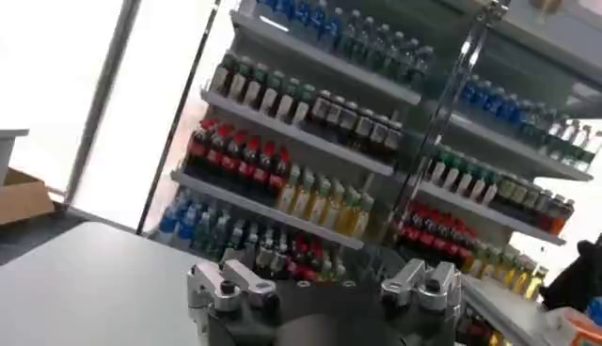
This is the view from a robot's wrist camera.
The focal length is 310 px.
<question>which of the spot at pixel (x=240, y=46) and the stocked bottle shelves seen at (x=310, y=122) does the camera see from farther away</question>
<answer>The spot at pixel (x=240, y=46) sits farther back.</answer>
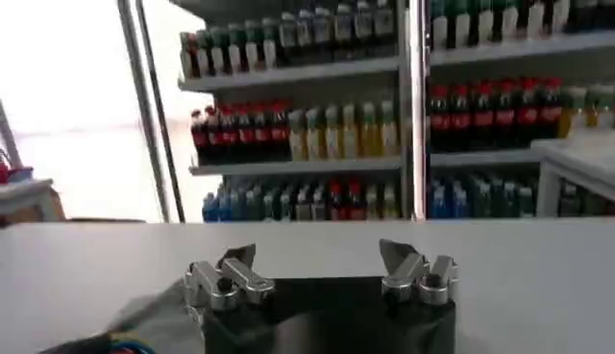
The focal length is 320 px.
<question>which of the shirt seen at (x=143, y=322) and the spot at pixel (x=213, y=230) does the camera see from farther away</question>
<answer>The spot at pixel (x=213, y=230) sits farther back.</answer>
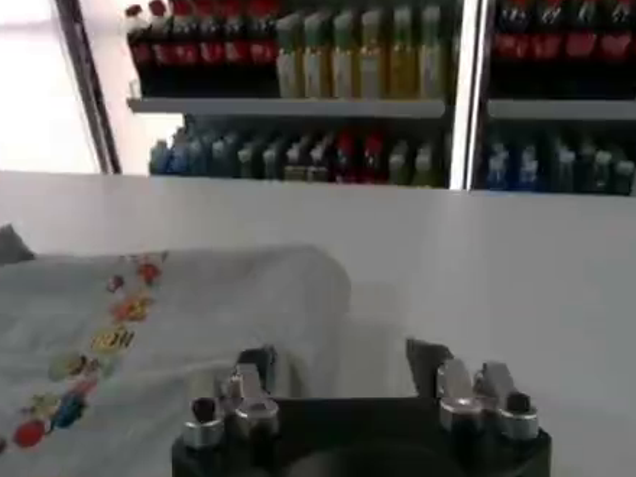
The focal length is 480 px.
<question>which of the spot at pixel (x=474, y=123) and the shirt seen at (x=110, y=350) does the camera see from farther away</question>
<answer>The spot at pixel (x=474, y=123) sits farther back.</answer>
